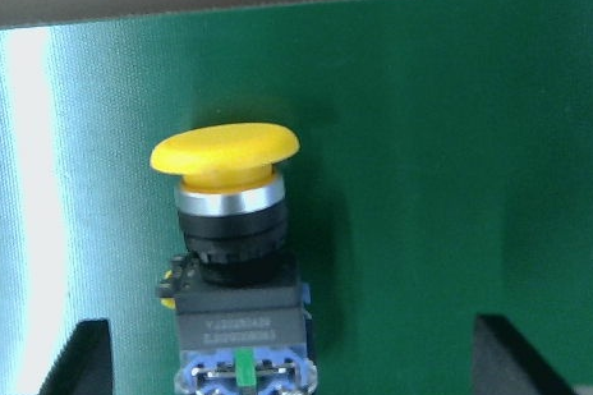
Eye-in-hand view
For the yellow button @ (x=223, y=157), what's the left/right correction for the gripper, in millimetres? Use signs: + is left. +17
